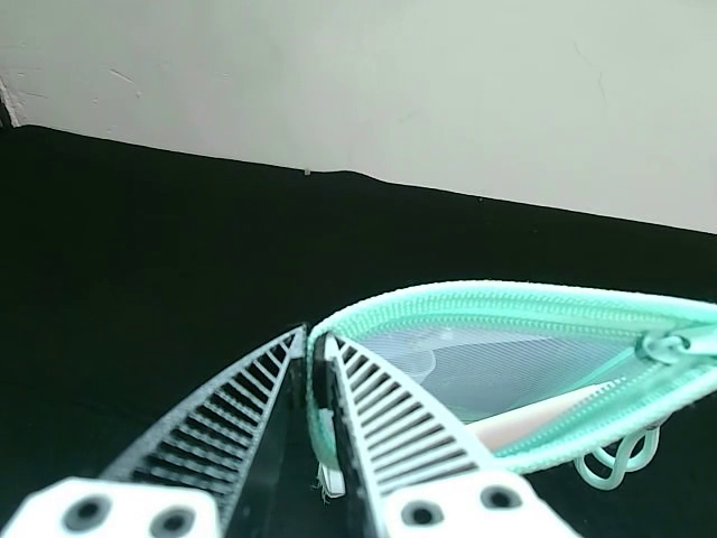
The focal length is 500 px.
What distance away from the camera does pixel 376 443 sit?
95 millimetres

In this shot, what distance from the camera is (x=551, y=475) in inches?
10.67

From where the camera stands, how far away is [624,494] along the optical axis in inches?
10.42

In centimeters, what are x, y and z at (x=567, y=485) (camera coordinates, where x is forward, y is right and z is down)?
(26.8, 11.2, 11.1)

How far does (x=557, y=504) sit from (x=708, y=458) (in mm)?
91

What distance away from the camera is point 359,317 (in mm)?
155

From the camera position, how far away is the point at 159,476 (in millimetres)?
87

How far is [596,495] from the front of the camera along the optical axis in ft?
0.868

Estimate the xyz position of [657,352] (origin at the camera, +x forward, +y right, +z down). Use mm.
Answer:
(151, 89, 23)

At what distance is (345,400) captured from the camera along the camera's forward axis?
10.9cm

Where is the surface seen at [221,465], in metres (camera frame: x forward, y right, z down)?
(0.091, -0.024, 0.034)

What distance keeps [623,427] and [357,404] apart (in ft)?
0.295

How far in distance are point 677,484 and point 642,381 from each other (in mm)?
160

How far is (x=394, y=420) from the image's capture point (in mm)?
101

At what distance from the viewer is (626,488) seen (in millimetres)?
267

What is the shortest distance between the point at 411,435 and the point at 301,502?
19.1cm
